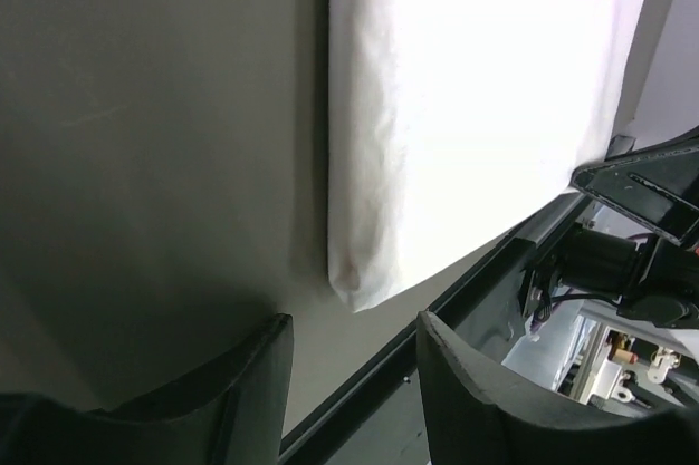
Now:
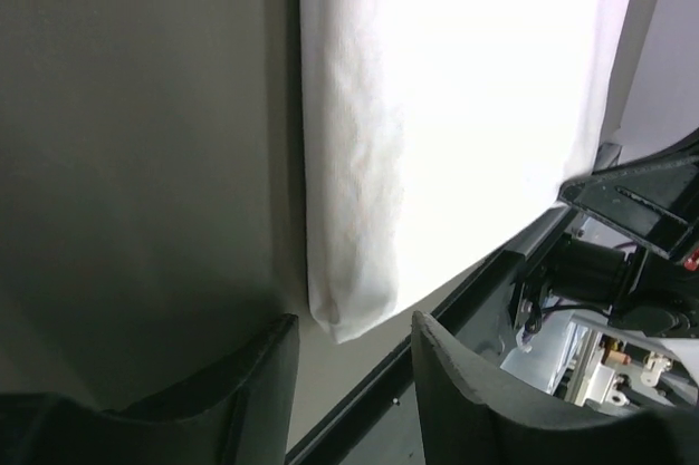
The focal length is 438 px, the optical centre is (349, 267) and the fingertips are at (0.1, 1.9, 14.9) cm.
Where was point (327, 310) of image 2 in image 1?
[346, 278]
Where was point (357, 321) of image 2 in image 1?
[376, 289]
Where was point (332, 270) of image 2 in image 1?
[353, 237]
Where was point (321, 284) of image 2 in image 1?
[341, 253]
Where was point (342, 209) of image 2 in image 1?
[365, 175]
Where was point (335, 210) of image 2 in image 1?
[358, 176]
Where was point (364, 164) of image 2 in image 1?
[388, 133]
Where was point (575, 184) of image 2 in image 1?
[588, 170]
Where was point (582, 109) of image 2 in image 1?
[596, 95]
